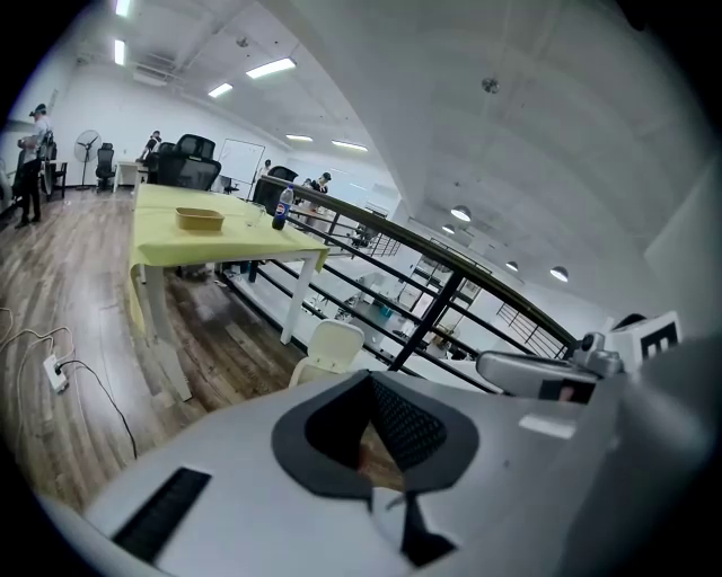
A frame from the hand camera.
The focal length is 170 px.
Could you estimate how far the spot at 287,348 is from the camera? Use a full sentence. The distance from the camera to the spot at 287,348 is 108.4 centimetres.
Let me check the distance from the spot at 306,228 to the raised lid at pixel 335,345. Use a full sentence. The distance from the spot at 306,228 to the raised lid at pixel 335,345 is 81.2 centimetres.
Roughly how much farther back than the raised lid at pixel 335,345 is the spot at 306,228? Use a full sentence. The front-to-back separation from the raised lid at pixel 335,345 back to the spot at 306,228 is 45.7 centimetres.
